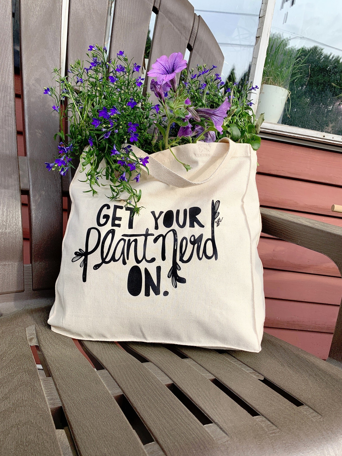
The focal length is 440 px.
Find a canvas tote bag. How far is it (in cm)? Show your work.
Location: (167, 255)
Edges: (53, 329), (256, 196)
Span in pixels = √((256 - 53)² + (329 - 196)²) = 243 px
True span ≈ 47.6 cm
Depth = focal length · true span / span in pixels = 440 · 47.6 / 243 = 86.2 cm
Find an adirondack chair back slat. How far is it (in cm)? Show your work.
Location: (205, 49)
Edges: (199, 16), (215, 72)
Span in pixels = √((215 - 199)² + (72 - 16)²) = 58 px
True span ≈ 14.8 cm
Depth = focal length · true span / span in pixels = 440 · 14.8 / 58 = 112.3 cm
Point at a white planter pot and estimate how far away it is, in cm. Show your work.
Location: (271, 102)
Edges: (267, 121), (275, 86)
Span in pixels = √((275 - 267)² + (121 - 86)²) = 36 px
True span ≈ 11.5 cm
Depth = focal length · true span / span in pixels = 440 · 11.5 / 36 = 140.6 cm
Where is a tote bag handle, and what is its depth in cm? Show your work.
Location: (172, 175)
Edges: (149, 170), (222, 164)
Span in pixels = √((222 - 149)² + (170 - 164)²) = 73 px
True span ≈ 14.5 cm
Depth = focal length · true span / span in pixels = 440 · 14.5 / 73 = 87.4 cm
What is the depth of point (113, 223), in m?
0.872
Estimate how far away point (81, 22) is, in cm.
99.4
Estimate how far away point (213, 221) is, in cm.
86.7
